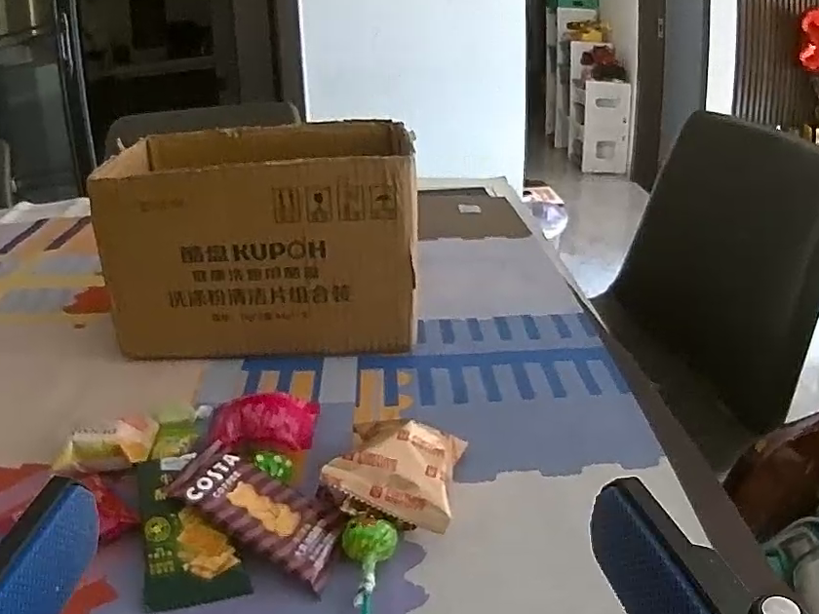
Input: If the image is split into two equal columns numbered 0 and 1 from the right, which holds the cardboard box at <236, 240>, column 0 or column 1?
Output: column 1
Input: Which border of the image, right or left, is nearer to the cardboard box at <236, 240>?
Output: left
